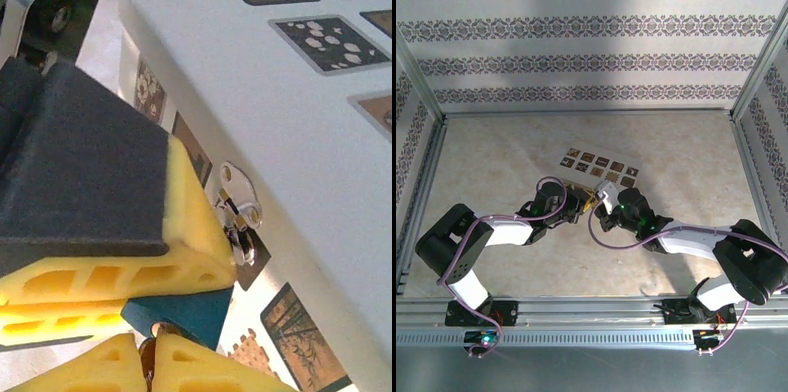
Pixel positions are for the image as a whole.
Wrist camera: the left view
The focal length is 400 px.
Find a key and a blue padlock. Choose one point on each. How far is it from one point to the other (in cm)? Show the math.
Key: at (147, 359), depth ≈ 8.0 cm
Blue padlock: at (183, 314), depth ≈ 9.7 cm
Difference across the image ≈ 1.0 cm
Depth difference = 9.7 − 8.0 = 1.7 cm
Total distance = √(difference across the image² + depth difference²) = √(1.0² + 1.7²) = 2.0 cm
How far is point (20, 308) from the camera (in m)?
0.09
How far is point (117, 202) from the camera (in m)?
0.08
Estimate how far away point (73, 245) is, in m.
0.07
